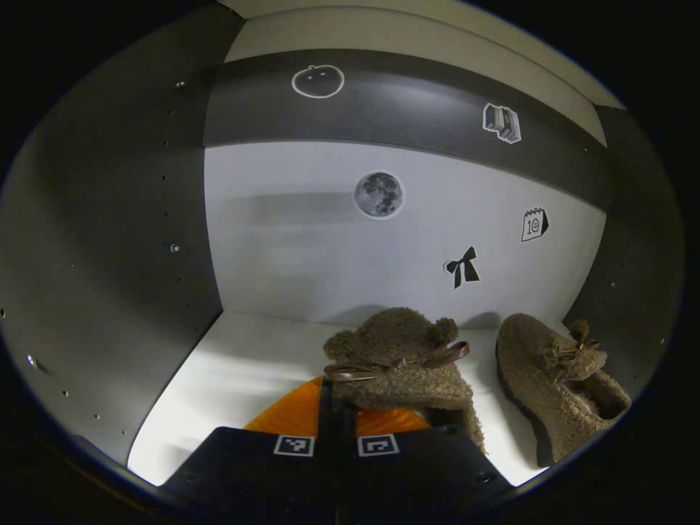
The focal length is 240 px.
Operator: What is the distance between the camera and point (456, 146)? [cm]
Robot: Estimated at 15.6 cm.
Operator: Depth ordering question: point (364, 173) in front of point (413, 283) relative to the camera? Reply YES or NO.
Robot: YES
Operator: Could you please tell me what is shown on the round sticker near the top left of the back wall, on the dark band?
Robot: It is a dark, rounded cartoon figure with a small face and a white outline.
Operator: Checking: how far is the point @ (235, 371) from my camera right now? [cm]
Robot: 16.6 cm from the camera.
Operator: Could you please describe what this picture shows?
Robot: A wide-angle view shows a robot gripper with orange parts reaching toward fuzzy brown slippers with bows inside a white and dark compartment decorated with stickers.
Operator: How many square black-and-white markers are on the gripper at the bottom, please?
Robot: There are two square markers on the gripper.
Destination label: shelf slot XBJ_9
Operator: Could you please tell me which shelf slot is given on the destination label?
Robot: The shelf slot given is XBJ_9.
